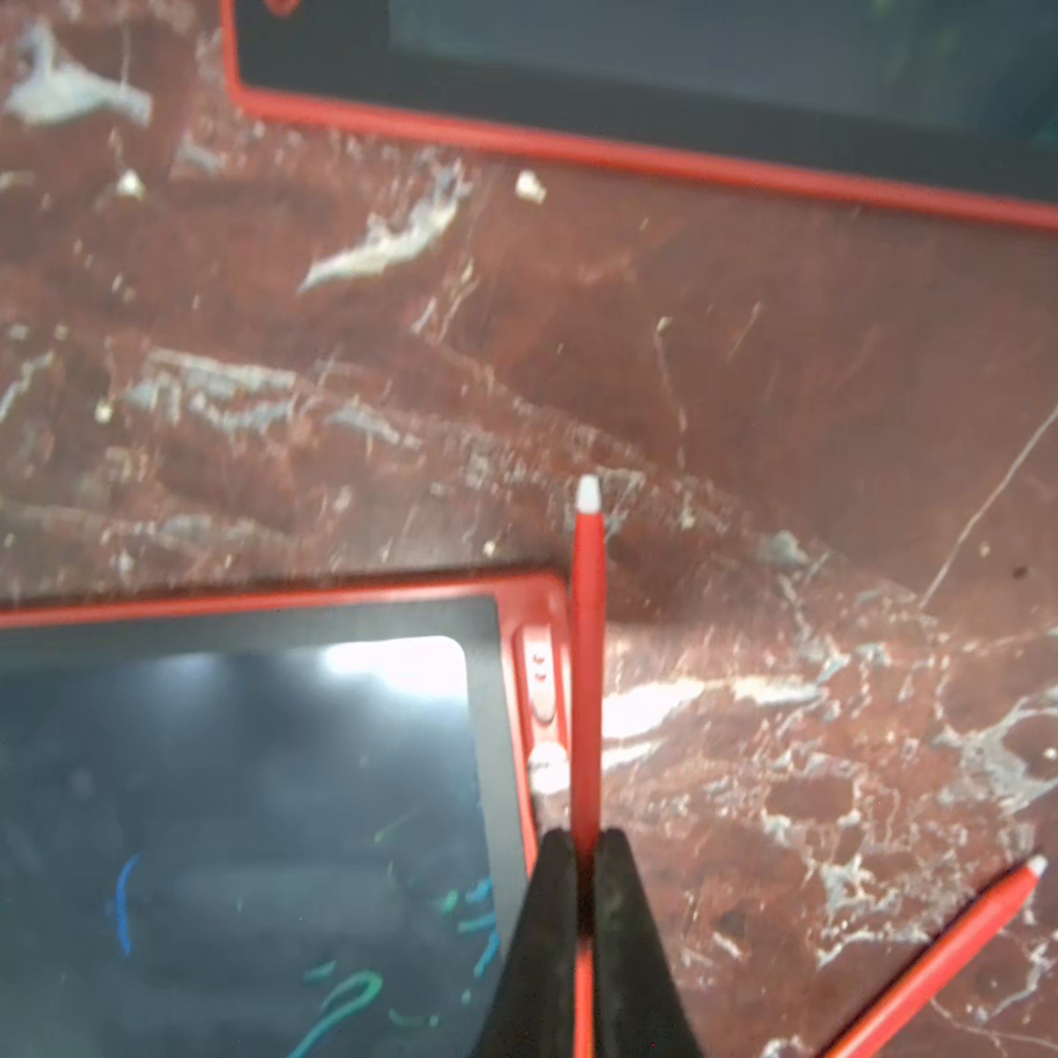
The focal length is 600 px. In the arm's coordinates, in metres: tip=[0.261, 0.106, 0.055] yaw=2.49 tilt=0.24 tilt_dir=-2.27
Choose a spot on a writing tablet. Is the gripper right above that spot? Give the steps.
Writing tablet: pixel (114, 826)
Going straight down, the gripper lands at: (584, 860)
Offset right in the picture ≈ -0.115 m
Offset up in the picture ≈ -0.030 m, ignoring height (the point only appears above the landing spot because of the viewpoint)
Picture right, in the arm's axes = (cos(yaw), sin(yaw)) = (cos(2.49), sin(2.49)) = (-0.795, 0.606)
Picture up, in the arm's axes = (-sin(yaw), cos(yaw)) = (-0.606, -0.795)
Move = offset right × picture right + offset up × picture up = -0.115 × (-0.795, 0.606) + (-0.030) × (-0.606, -0.795) = (0.110, -0.046) m
Target = tip + move = (0.261, 0.106) + (0.110, -0.046) = (0.371, 0.060) m
Distance to move = √(0.110² + (-0.046)²) = 0.119 m
Lined up (within 0.02 m)? 0.119 ≥ 0.02, so no
